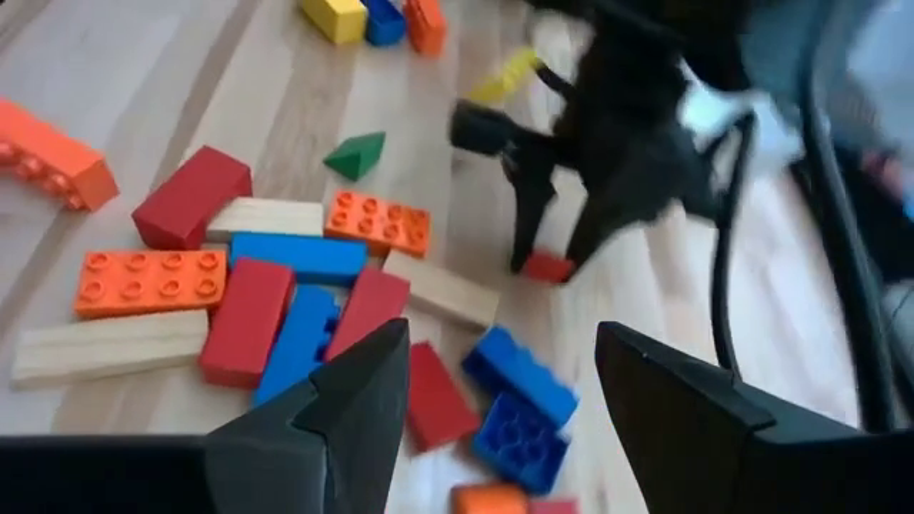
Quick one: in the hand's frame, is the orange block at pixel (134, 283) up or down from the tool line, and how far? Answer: Down 3cm.
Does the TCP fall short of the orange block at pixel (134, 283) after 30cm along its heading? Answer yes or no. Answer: No
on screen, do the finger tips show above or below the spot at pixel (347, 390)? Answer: Above.
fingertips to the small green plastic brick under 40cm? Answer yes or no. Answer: Yes
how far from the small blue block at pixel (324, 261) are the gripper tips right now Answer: About 19cm.
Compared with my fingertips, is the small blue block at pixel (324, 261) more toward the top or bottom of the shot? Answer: Top.
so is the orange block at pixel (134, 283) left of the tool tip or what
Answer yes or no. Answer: Yes
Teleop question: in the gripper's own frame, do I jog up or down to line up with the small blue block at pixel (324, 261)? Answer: Down.
